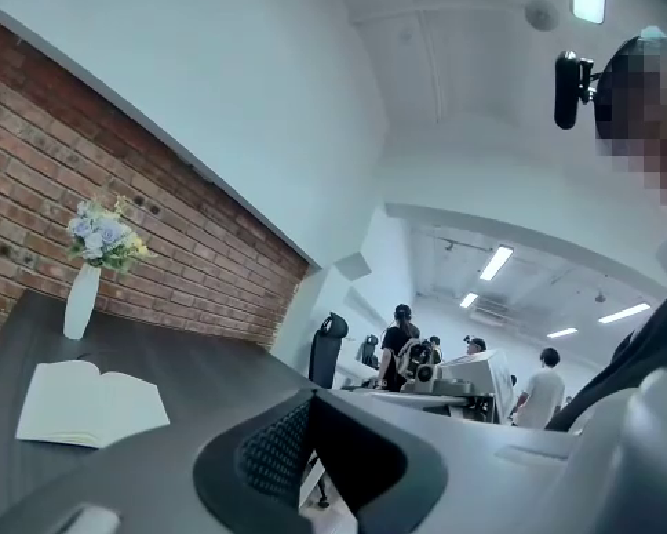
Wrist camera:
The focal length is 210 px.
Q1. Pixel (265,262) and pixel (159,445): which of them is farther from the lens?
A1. pixel (265,262)

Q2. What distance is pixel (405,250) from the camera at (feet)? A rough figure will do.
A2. 12

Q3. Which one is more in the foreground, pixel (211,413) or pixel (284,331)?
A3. pixel (211,413)

